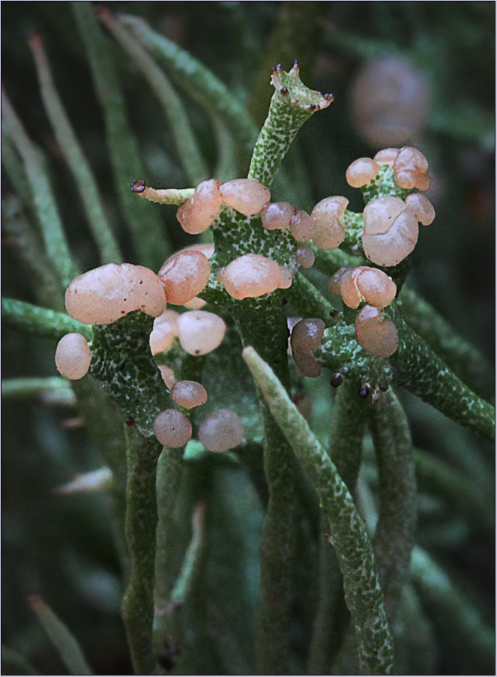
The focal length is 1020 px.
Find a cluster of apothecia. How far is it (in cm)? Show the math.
Location: (253, 280)
Edge pixels: (58, 369), (430, 205)
Size in the image = sqrt((430 - 58)^2 + (369 - 205)^2) = 407 px
Physical size: about 1.4 cm
Depth = focal length * physical size / size in the image = 1020 * 1.4 / 407 = 3.5 cm
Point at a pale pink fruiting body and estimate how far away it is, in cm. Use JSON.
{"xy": [115, 294], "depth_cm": 3.3}
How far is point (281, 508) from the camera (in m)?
0.041
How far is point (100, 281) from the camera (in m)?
0.033
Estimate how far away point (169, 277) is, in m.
0.034
